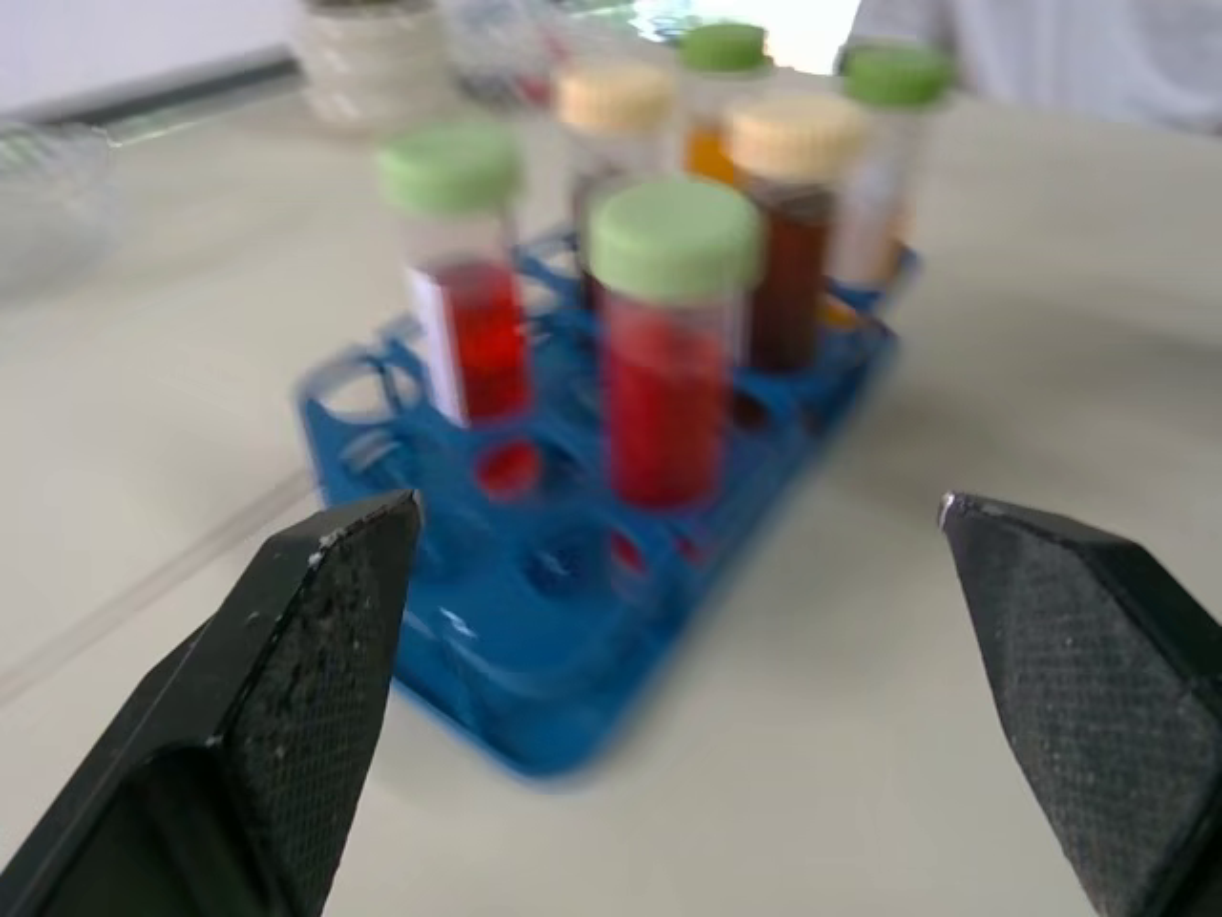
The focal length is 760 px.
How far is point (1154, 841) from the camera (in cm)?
6.2
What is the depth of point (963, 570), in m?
0.10
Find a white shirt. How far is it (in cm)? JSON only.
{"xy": [1138, 62], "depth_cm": 72.6}
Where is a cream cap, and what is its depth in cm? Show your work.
Position in the image: (787, 138)
Edges: (730, 137), (865, 137)
Size in pixels = 865 - 730 = 135 px
Physical size: about 3.6 cm
Depth = focal length * physical size / size in pixels = 760 * 3.6 / 135 = 20.3 cm
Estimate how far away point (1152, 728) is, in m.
0.06
